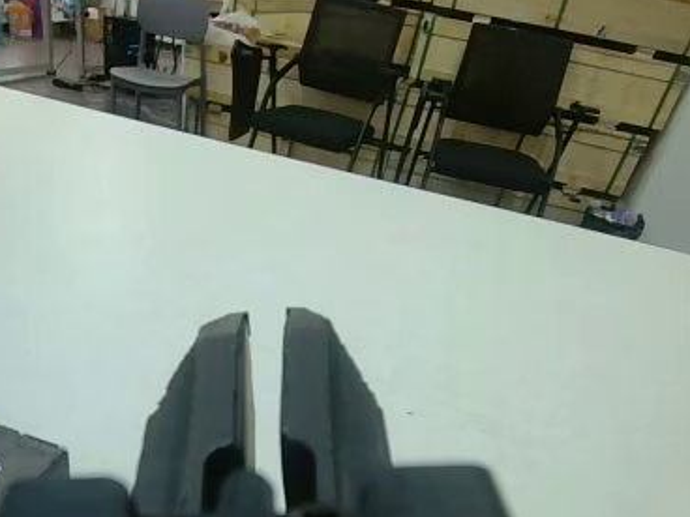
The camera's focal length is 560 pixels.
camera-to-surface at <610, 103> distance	2.7 m
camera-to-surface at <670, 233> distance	2.6 m
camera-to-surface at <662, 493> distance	0.3 m
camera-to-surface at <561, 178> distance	2.8 m
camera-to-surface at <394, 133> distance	2.7 m
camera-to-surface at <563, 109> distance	2.6 m
